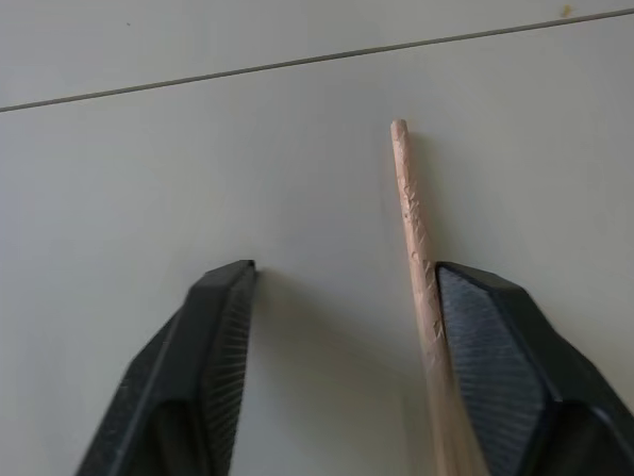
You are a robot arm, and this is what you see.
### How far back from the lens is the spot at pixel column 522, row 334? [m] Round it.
I'd say 0.07 m.

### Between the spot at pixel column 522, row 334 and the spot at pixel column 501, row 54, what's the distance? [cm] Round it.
Around 10 cm.

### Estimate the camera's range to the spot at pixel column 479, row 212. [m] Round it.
0.11 m, roughly.

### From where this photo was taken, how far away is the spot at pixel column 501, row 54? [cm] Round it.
Roughly 13 cm from the viewpoint.

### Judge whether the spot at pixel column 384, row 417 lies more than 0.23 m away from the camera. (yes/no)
no

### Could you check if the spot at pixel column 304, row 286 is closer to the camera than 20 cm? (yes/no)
yes

